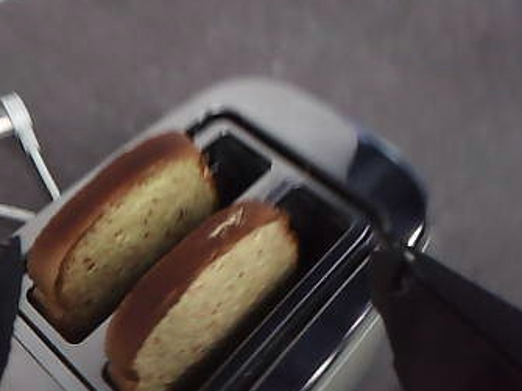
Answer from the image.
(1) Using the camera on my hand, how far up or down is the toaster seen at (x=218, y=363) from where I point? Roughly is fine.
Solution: 0.13 m down
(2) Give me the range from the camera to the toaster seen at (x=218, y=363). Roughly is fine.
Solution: 0.30 m
